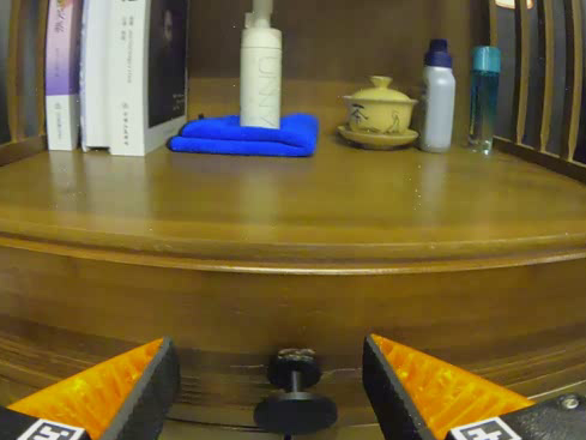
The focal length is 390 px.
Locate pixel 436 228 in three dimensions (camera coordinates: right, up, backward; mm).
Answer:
(76, -6, -199)

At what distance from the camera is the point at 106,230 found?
0.585ft

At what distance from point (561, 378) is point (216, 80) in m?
0.515

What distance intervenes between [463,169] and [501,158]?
0.091 m

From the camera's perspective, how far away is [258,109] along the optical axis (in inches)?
15.12

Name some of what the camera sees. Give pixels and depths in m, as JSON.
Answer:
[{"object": "blue cloth", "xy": [245, 136], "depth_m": 0.350}, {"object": "cabinet", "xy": [283, 296], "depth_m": 0.174}]

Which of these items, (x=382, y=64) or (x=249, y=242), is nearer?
(x=249, y=242)

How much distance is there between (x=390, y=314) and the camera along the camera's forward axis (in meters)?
0.180

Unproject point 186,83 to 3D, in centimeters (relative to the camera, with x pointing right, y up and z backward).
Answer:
(-13.3, 19.4, -45.0)

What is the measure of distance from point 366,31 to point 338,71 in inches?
2.89

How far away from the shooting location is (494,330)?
18.9 centimetres

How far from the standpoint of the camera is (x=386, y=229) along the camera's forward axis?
197 millimetres

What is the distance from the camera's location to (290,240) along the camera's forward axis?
7.21 inches

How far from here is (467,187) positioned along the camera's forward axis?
0.275m

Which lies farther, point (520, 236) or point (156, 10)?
point (156, 10)

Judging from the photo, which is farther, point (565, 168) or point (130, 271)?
point (565, 168)

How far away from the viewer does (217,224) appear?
197mm

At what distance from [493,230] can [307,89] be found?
356 mm
